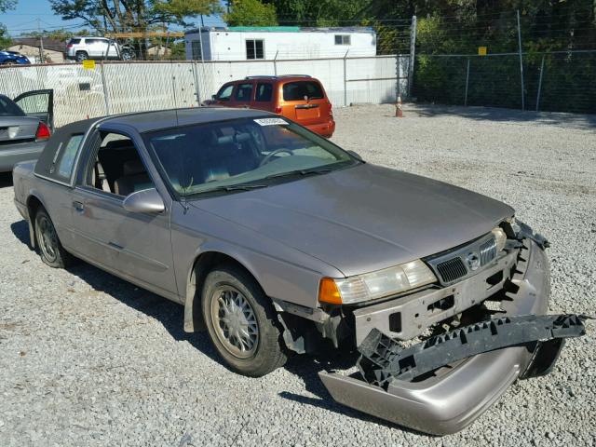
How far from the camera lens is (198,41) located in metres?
26.3

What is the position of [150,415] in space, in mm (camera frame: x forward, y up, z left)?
(3240, -1081, 829)

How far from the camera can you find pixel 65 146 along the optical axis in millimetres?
5188

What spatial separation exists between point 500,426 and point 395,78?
24.0 metres

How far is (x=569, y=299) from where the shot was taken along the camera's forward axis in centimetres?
443

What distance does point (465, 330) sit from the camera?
2.88 meters

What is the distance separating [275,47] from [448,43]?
26.0 ft

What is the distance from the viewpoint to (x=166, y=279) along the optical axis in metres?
3.95

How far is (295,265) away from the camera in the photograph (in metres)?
3.02

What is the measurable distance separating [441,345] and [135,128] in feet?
9.00

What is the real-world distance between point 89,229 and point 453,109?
1896cm

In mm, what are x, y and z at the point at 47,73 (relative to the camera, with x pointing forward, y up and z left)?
(19156, 4996, 8306)

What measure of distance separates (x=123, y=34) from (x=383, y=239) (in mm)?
37368

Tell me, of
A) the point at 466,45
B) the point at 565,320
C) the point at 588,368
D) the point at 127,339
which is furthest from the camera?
the point at 466,45

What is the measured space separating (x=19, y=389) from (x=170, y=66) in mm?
19236

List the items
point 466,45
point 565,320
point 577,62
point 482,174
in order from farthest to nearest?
1. point 466,45
2. point 577,62
3. point 482,174
4. point 565,320

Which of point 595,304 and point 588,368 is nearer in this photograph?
point 588,368

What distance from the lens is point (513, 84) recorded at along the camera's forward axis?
2089 centimetres

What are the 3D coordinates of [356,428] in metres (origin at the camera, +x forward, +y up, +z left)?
(3.00, -1.07, -0.30)

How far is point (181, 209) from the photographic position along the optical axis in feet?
12.2

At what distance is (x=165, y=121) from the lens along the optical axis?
4.45 metres

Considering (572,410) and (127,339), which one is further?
(127,339)

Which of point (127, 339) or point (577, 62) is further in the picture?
point (577, 62)
